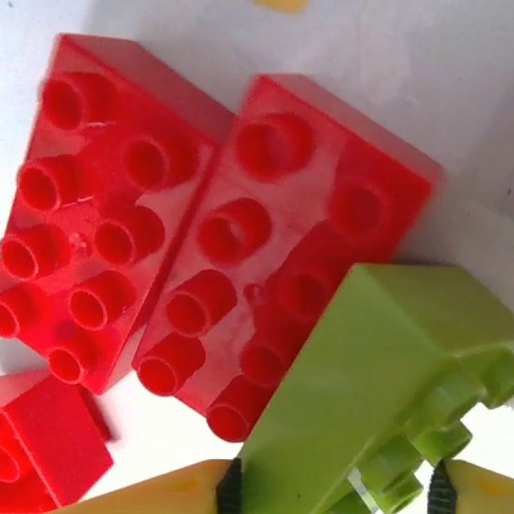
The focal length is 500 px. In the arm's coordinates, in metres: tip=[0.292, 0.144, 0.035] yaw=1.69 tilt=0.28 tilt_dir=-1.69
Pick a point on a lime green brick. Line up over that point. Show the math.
Lime green brick: pixel (407, 347)
Going straight down, the gripper lands at: (337, 485)
Gap right in the image ≈ 0.012 m
Gap up in the image ≈ 0.036 m
Image right, in the arm's axes = (cos(yaw), sin(yaw)) = (cos(1.69), sin(1.69)) = (-0.119, 0.993)
Image up, in the arm's axes = (-sin(yaw), cos(yaw)) = (-0.993, -0.119)
Move = gap right × image right + gap up × image up = 0.012 × (-0.119, 0.993) + 0.036 × (-0.993, -0.119) = (-0.037, 0.008) m
Target = tip + move = (0.292, 0.144) + (-0.037, 0.008) = (0.255, 0.152) m
Length of the move = √((-0.037)² + 0.008²) = 0.038 m
Lined up to begin with (within 0.02 m)? 0.038 ≥ 0.02, so no
